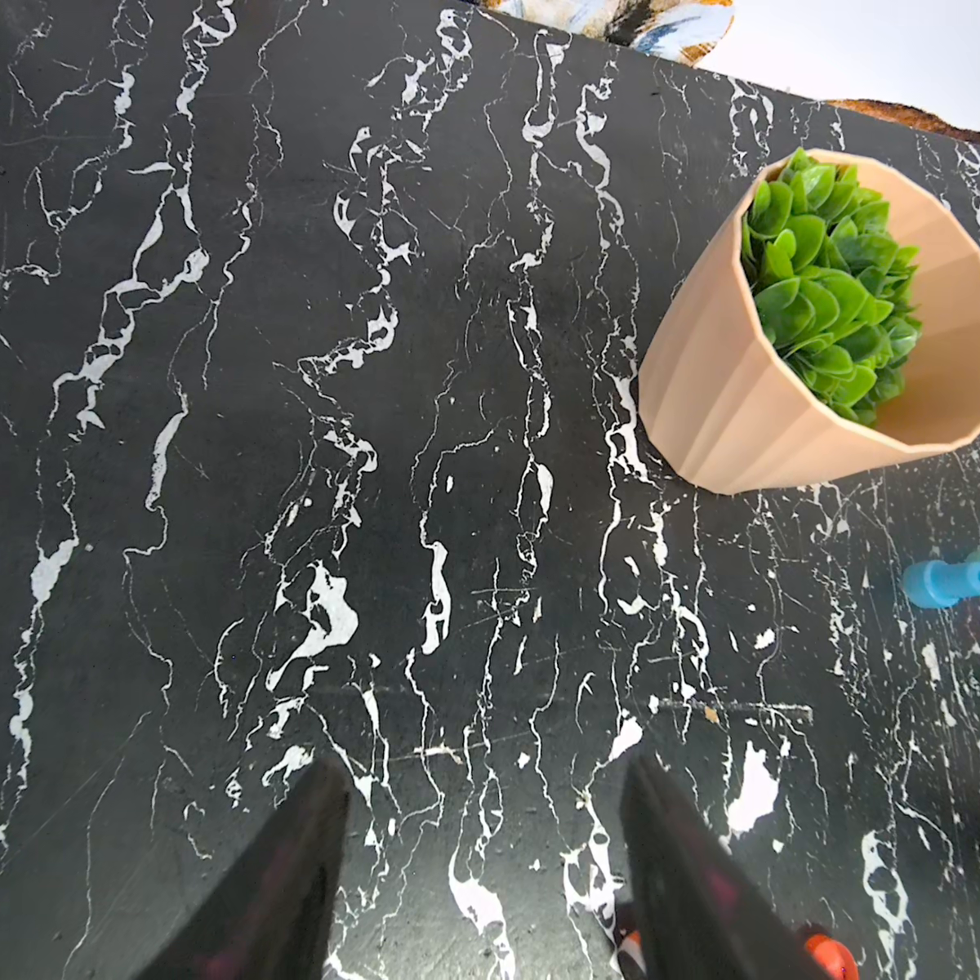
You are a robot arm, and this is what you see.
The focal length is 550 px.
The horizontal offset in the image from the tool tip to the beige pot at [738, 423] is 10.9 cm right.
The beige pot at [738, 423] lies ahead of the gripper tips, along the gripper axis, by 16.3 cm.
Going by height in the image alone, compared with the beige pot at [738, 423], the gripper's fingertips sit lower.
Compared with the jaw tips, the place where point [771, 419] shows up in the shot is higher.
